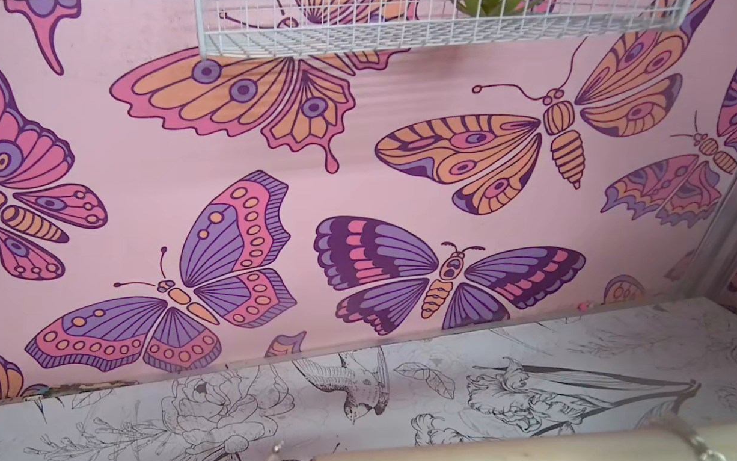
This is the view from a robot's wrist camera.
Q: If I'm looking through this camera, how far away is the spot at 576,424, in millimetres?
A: approx. 445 millimetres
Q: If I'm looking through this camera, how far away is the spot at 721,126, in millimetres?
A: approx. 602 millimetres
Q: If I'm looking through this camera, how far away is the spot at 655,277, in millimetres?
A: approx. 685 millimetres
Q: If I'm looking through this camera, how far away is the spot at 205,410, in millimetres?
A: approx. 385 millimetres
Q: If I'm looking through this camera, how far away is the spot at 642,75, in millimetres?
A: approx. 530 millimetres
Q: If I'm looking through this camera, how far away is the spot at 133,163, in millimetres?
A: approx. 352 millimetres
